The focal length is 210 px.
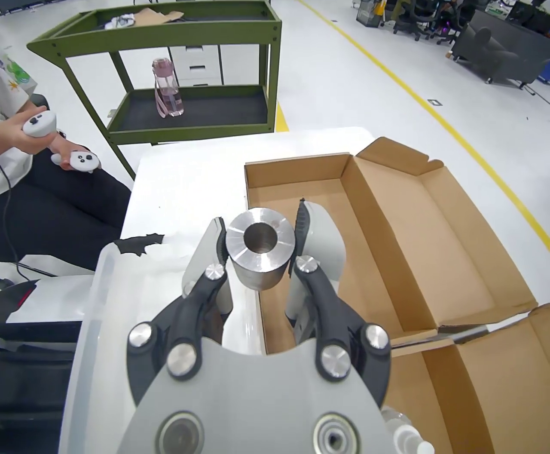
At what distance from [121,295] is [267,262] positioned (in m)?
0.30

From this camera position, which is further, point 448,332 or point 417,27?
point 417,27

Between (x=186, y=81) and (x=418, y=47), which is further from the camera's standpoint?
(x=418, y=47)

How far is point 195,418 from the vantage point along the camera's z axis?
0.148 ft

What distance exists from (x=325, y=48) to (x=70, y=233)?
2.91 meters

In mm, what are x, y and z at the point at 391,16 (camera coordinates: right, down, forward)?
(1872, -3024, 2853)

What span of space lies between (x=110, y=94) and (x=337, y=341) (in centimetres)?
241.9

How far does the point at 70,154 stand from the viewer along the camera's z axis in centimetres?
51.2

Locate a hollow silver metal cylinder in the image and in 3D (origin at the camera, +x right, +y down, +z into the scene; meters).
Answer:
(258, 263), at (-0.005, 0.024, 0.103)

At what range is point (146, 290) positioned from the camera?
32.7 cm

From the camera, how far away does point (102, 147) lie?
135.2 centimetres

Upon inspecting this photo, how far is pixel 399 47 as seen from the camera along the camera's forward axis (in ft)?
7.92

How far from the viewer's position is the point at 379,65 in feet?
6.79

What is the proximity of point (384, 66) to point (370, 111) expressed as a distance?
38.05 inches

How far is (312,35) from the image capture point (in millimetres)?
2512

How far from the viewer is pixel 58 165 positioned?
530 millimetres

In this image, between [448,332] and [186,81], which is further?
[186,81]

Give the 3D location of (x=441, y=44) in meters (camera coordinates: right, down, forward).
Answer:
(2.475, -2.437, 2.635)
